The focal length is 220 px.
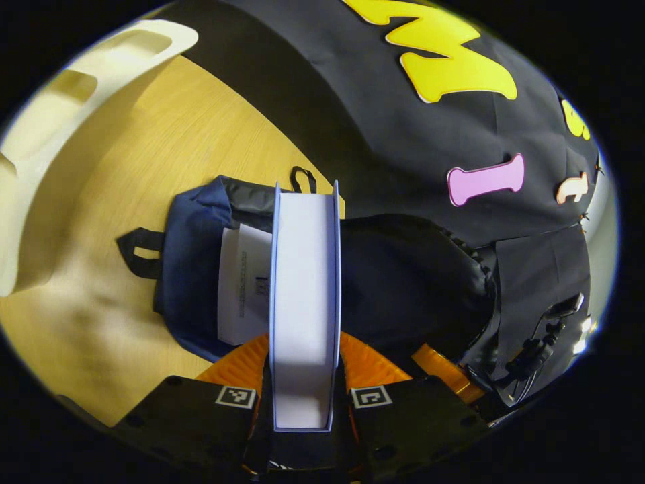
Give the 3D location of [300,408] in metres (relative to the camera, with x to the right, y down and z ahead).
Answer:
(-0.011, 0.115, 0.093)

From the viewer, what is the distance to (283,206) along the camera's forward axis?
12.2cm

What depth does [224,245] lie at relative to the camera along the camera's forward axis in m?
0.241

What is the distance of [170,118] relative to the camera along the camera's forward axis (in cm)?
20.1

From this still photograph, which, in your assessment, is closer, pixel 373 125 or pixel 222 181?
pixel 222 181

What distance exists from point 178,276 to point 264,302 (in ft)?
0.377

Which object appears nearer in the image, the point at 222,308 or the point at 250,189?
the point at 222,308

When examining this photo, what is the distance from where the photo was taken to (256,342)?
11.9cm

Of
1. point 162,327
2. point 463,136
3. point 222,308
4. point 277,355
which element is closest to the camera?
point 277,355

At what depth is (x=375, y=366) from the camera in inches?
3.72

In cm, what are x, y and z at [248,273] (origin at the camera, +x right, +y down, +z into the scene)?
(-8.9, 4.4, 24.8)

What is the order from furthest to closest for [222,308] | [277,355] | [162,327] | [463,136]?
[463,136] > [222,308] > [162,327] > [277,355]

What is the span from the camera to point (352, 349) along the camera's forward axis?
11.5 centimetres

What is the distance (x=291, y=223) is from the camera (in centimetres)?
12.0

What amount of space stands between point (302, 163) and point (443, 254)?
42.7cm

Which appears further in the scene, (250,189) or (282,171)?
(282,171)

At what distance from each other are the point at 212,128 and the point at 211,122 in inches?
0.54

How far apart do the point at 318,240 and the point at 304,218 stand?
1.6 centimetres

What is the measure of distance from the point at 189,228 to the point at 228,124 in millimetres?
244

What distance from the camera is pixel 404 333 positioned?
0.678ft

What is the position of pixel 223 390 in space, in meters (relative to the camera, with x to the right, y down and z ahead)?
(-0.038, 0.068, 0.059)

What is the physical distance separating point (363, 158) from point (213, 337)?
512 millimetres

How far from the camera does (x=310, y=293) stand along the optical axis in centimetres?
11.3
